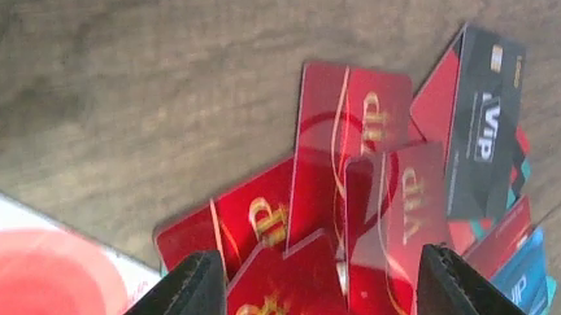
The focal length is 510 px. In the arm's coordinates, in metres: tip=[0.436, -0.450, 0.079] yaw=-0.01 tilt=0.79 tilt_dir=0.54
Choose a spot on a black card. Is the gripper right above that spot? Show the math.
Black card: pixel (488, 90)
Where the gripper would land: (181, 210)
Gap right in the image ≈ 0.150 m
Gap up in the image ≈ 0.027 m
Image right, in the arm's axes = (cos(yaw), sin(yaw)) = (cos(-0.01), sin(-0.01)) = (1.000, -0.010)
Image up, in the arm's axes = (-sin(yaw), cos(yaw)) = (0.010, 1.000)
Move = gap right × image right + gap up × image up = 0.150 × (1.000, -0.010) + 0.027 × (0.010, 1.000) = (0.150, 0.025) m
Goal = tip + move = (0.436, -0.450) + (0.150, 0.025) = (0.586, -0.425) m
Distance to move = √(0.150² + 0.025²) = 0.152 m
Lined up (within 0.02 m)? 0.152 ≥ 0.02, so no
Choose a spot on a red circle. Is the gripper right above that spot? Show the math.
Red circle: pixel (7, 303)
Where the gripper would land: (181, 210)
Gap right in the image ≈ -0.043 m
Gap up in the image ≈ -0.013 m
Image right, in the arm's axes = (cos(yaw), sin(yaw)) = (cos(-0.01), sin(-0.01)) = (1.000, -0.010)
Image up, in the arm's axes = (-sin(yaw), cos(yaw)) = (0.010, 1.000)
Move = gap right × image right + gap up × image up = -0.043 × (1.000, -0.010) + (-0.013) × (0.010, 1.000) = (-0.043, -0.013) m
Goal = tip + move = (0.436, -0.450) + (-0.043, -0.013) = (0.393, -0.463) m
Distance to move = √((-0.043)² + (-0.013)²) = 0.045 m
Lined up (within 0.02 m)? 0.045 ≥ 0.02, so no
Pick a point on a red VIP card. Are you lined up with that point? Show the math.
Red VIP card: pixel (353, 108)
Where the gripper would land: (181, 210)
Gap right in the image ≈ 0.065 m
Gap up in the image ≈ 0.025 m
Image right, in the arm's axes = (cos(yaw), sin(yaw)) = (cos(-0.01), sin(-0.01)) = (1.000, -0.010)
Image up, in the arm's axes = (-sin(yaw), cos(yaw)) = (0.010, 1.000)
Move = gap right × image right + gap up × image up = 0.065 × (1.000, -0.010) + 0.025 × (0.010, 1.000) = (0.065, 0.024) m
Goal = tip + move = (0.436, -0.450) + (0.065, 0.024) = (0.501, -0.426) m
Distance to move = √(0.065² + 0.024²) = 0.069 m
Lined up (within 0.02 m)? 0.069 ≥ 0.02, so no
